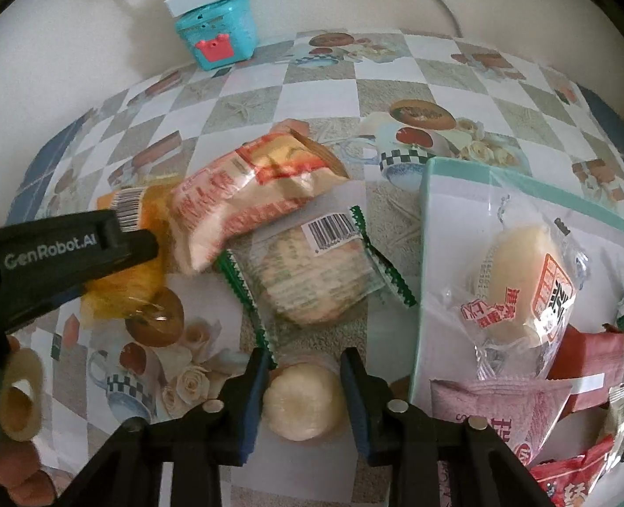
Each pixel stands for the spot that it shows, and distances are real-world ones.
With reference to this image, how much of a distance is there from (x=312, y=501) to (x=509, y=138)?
0.28m

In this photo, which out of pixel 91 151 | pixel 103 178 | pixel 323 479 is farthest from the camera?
pixel 91 151

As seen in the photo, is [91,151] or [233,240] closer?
[233,240]

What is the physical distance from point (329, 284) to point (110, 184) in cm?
24.4

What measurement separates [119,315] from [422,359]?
0.16 m

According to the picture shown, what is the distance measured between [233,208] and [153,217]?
0.06 m

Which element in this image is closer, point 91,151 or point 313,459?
point 313,459

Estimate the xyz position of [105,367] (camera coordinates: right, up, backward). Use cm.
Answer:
(-14.8, -7.7, -13.8)

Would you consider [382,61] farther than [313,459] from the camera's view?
Yes

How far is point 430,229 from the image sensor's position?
0.369 ft

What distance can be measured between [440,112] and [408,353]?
18.4cm

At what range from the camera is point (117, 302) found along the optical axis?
0.396 feet

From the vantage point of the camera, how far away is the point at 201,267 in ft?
0.43

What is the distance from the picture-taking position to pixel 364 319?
0.13 meters

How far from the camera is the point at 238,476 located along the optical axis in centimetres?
10.4

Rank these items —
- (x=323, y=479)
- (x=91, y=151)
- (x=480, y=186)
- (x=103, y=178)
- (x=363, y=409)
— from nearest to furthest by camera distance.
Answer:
1. (x=363, y=409)
2. (x=323, y=479)
3. (x=480, y=186)
4. (x=103, y=178)
5. (x=91, y=151)

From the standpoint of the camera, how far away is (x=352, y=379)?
92 millimetres

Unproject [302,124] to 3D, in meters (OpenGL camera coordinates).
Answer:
(-0.007, 0.098, -0.189)

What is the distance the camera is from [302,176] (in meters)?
0.14

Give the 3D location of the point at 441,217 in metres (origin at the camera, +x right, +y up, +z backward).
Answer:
(0.061, 0.018, -0.116)

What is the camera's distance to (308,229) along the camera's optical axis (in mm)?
130

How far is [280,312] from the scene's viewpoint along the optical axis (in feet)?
0.39
